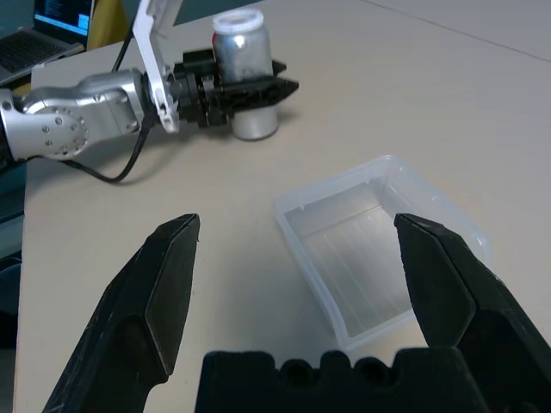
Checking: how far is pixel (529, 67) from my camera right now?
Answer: Along the camera's viewing axis, pixel (529, 67) is 431mm out.
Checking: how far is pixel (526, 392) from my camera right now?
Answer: Along the camera's viewing axis, pixel (526, 392) is 65mm out.
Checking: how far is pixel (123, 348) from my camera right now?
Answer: Along the camera's viewing axis, pixel (123, 348) is 73mm out.
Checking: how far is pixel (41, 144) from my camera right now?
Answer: Along the camera's viewing axis, pixel (41, 144) is 303mm out.
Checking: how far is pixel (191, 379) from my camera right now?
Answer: Along the camera's viewing axis, pixel (191, 379) is 204mm out.
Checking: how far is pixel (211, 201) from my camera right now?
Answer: Along the camera's viewing axis, pixel (211, 201) is 320mm out.
